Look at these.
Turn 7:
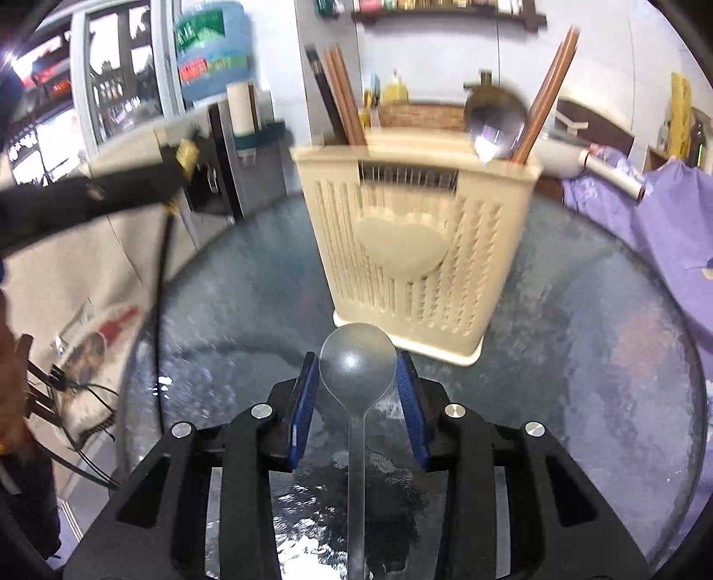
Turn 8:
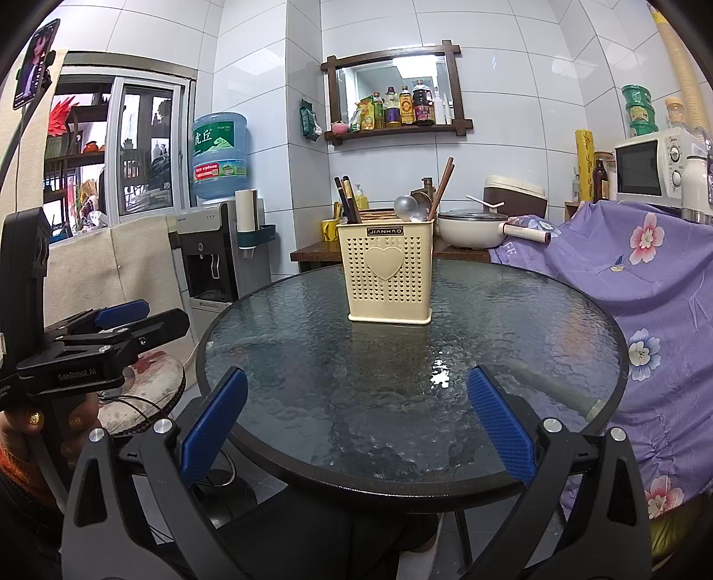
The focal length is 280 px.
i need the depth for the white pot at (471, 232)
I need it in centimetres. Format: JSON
{"answer_cm": 89.6}
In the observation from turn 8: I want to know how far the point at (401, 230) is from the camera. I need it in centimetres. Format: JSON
{"answer_cm": 38.1}
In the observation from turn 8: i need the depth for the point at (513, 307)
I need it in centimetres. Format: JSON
{"answer_cm": 44.3}
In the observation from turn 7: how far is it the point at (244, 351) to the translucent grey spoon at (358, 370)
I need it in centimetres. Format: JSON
{"answer_cm": 15.8}
